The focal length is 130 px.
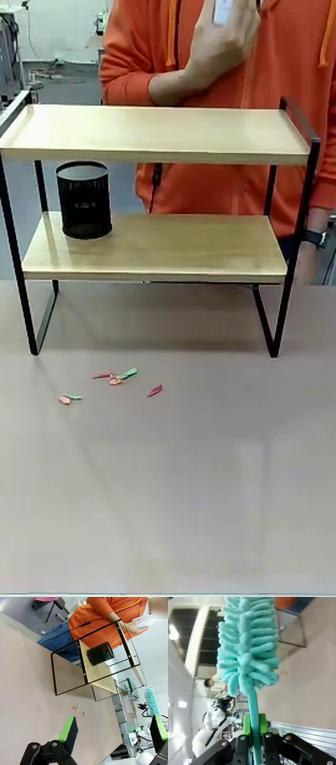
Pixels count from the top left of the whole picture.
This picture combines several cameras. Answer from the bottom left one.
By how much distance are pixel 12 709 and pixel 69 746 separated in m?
0.335

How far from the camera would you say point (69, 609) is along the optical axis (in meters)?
3.261

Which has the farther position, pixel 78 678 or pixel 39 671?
pixel 78 678

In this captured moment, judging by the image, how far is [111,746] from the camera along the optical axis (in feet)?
2.957

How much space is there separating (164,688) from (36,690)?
403.7 centimetres

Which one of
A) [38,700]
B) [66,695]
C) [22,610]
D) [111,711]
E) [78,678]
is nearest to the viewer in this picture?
[38,700]

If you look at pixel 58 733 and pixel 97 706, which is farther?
pixel 97 706

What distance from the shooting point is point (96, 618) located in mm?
740

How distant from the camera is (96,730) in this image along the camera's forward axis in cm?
79.8

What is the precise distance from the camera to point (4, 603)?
1.486 metres

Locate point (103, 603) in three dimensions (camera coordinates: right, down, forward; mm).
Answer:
(100, -440, 660)

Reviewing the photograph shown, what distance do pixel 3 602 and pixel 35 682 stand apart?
71.88 inches

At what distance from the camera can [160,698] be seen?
3544 mm

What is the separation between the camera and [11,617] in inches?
62.23

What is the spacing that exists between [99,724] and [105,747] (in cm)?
16.9

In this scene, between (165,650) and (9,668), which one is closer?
(9,668)

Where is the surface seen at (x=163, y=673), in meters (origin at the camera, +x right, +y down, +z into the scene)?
(2.488, -0.252, 3.690)

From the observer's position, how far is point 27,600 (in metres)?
2.053

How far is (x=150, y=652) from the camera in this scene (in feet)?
12.164

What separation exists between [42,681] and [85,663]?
0.195 m

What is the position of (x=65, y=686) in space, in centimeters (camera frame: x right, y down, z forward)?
(-10.0, 2.9, 69.3)

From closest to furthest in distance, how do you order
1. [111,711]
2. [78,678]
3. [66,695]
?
[66,695]
[78,678]
[111,711]

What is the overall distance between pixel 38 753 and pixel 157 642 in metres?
4.070
